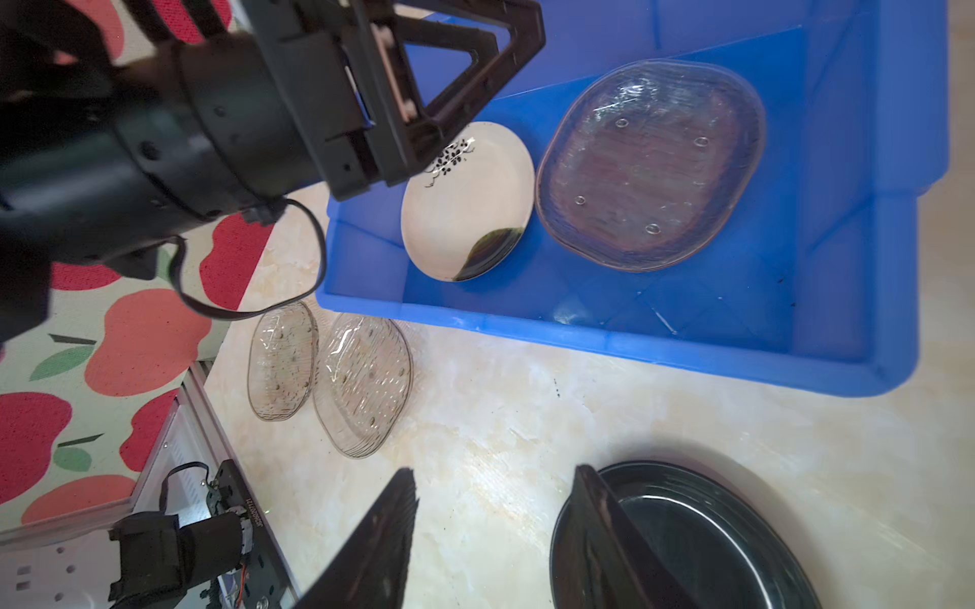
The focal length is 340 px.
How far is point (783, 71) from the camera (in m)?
0.24
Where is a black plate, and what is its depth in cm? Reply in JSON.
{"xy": [709, 538], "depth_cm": 21.1}
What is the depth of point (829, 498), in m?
0.20
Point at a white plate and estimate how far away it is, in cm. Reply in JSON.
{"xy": [468, 199], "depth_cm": 34.6}
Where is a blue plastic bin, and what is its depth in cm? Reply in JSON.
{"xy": [790, 307], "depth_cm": 21.4}
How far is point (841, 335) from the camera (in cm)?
14.9
